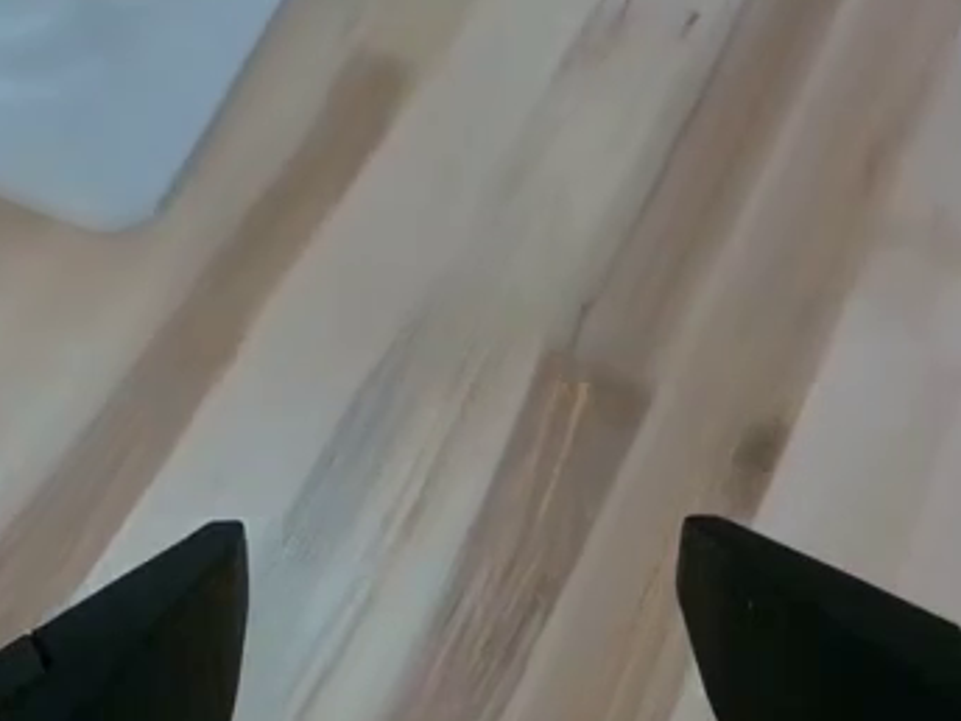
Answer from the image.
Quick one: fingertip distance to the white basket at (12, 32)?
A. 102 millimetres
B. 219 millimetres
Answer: B
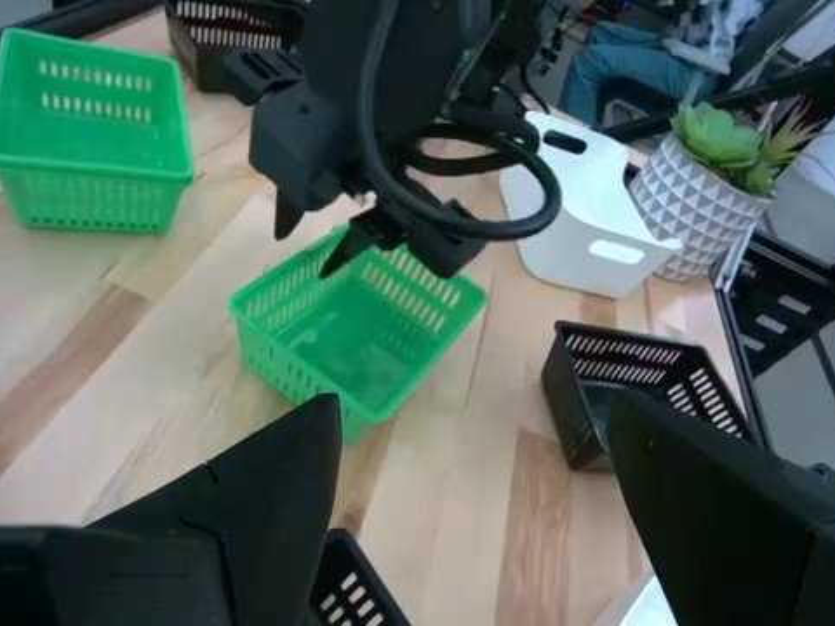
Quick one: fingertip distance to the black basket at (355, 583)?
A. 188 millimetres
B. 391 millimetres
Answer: A
